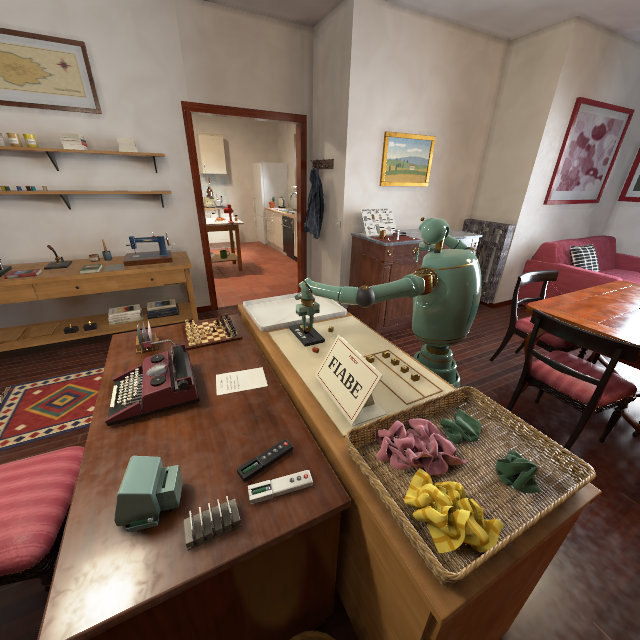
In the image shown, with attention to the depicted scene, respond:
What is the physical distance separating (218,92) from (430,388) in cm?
347.5

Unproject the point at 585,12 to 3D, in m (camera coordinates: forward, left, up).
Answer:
(2.782, -2.453, 2.841)

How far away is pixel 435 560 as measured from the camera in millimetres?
603

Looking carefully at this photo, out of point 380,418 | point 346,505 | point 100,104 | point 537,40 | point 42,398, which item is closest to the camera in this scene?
point 346,505

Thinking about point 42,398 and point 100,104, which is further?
point 100,104

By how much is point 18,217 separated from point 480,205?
16.678 feet

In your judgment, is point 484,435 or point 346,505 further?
point 484,435

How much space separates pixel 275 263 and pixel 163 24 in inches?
145.59

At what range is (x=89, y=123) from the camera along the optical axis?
2704mm

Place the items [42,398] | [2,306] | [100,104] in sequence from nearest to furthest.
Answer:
1. [42,398]
2. [100,104]
3. [2,306]

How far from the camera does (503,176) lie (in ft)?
12.103

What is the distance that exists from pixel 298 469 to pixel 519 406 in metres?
2.152

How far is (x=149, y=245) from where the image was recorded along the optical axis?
328.4 centimetres

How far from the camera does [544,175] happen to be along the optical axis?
3.521m

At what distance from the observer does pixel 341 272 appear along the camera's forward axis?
3.588 meters

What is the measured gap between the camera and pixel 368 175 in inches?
128.05

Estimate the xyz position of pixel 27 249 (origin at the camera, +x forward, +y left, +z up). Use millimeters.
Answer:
(2849, 2769, 667)

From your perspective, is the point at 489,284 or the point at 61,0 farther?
the point at 489,284

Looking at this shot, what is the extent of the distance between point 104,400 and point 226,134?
23.752 ft

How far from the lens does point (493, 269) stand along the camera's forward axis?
152.86 inches

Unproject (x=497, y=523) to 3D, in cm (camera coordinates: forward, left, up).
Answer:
(71.8, -42.4, -48.6)

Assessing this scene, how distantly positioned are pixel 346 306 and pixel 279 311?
205.8 centimetres

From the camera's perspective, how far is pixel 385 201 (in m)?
3.476
